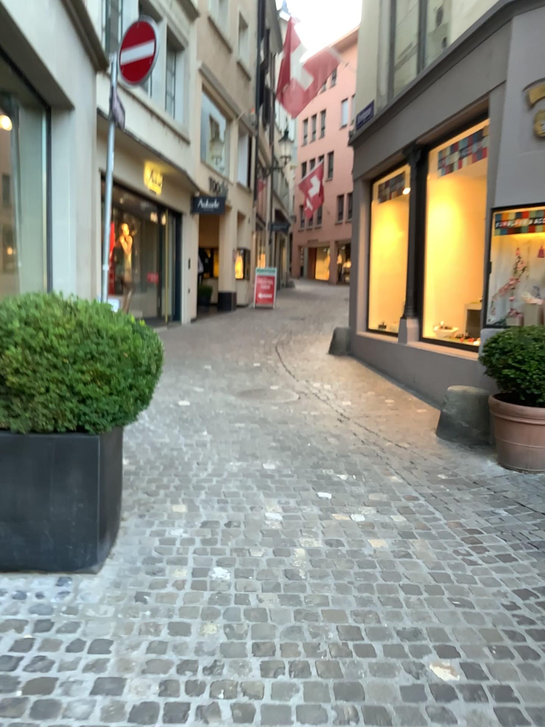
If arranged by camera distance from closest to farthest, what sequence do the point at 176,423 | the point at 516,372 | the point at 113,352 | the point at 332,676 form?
the point at 332,676
the point at 113,352
the point at 516,372
the point at 176,423

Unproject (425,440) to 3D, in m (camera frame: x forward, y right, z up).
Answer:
(4.81, 1.22, -0.67)

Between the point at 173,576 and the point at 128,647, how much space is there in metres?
0.49

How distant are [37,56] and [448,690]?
4.01 meters

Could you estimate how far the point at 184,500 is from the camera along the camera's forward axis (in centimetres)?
339

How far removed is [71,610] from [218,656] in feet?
2.01

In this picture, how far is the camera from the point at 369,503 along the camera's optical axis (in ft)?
11.5

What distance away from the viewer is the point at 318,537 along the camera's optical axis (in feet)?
9.88

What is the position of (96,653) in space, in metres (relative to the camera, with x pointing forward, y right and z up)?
(2.03, -0.58, -0.99)

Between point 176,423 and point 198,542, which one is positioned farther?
point 176,423

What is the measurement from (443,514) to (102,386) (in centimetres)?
205

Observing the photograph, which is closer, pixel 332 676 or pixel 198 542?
pixel 332 676

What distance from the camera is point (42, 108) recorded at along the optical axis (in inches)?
181

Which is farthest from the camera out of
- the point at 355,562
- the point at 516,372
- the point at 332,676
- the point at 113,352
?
the point at 516,372

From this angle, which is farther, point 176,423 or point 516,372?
point 176,423

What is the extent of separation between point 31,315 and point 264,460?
2.11m

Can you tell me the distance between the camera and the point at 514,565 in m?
2.83

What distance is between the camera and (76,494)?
2.53m

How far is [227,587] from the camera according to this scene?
8.14ft

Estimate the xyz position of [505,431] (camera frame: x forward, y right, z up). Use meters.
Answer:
(4.22, 1.62, -0.53)

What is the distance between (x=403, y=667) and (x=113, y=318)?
1777 mm

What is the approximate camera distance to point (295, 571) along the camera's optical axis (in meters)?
2.65

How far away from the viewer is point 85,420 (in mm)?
2439
